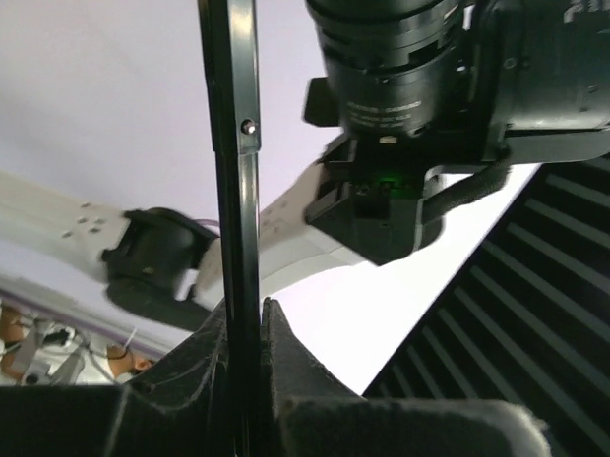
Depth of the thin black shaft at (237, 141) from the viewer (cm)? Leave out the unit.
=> 8.2
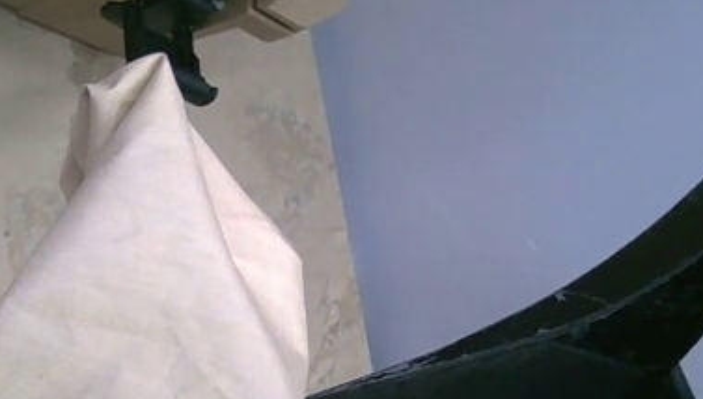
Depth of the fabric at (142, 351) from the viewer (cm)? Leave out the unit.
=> 7.8
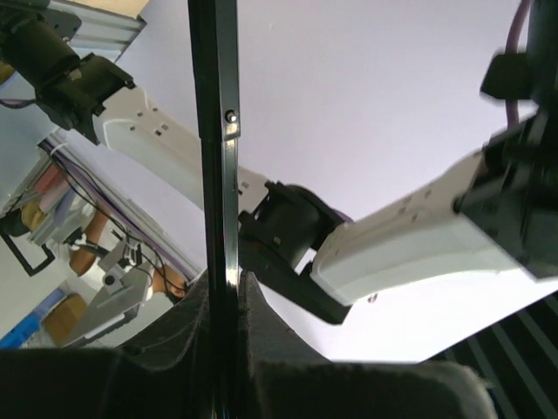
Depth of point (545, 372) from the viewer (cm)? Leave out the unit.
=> 191.3
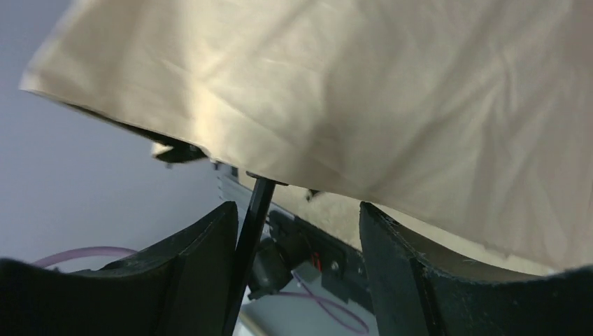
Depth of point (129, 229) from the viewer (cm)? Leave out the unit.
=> 64.6
